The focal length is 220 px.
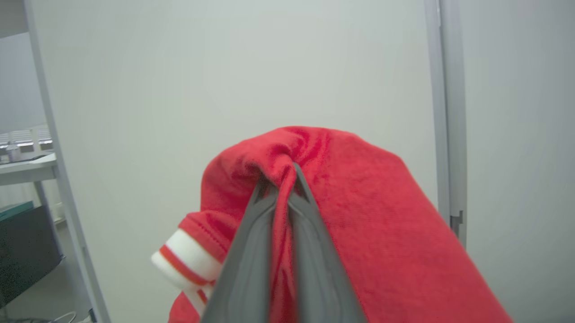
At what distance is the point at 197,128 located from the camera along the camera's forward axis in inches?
21.21

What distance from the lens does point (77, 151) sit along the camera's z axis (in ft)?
1.866

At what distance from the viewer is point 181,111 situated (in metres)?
0.534

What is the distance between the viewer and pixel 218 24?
0.496 meters

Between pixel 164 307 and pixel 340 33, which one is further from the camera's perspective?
pixel 164 307

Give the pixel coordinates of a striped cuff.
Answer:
[186,260]

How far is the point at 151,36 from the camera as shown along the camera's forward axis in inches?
20.02

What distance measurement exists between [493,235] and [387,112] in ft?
1.340

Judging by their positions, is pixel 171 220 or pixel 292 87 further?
pixel 171 220

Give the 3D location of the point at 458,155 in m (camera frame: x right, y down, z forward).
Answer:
(0.400, -0.004, 0.506)

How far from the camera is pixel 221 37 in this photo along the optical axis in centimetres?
50.0

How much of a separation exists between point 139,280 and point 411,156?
2.663ft

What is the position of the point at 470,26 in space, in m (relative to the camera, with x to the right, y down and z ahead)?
(0.397, -0.286, 0.458)

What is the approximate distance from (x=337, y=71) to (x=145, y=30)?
463mm

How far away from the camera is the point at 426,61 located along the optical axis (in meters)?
0.479

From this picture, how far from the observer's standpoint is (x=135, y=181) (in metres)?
0.572

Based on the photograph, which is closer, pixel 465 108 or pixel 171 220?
pixel 465 108

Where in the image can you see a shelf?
[27,165]
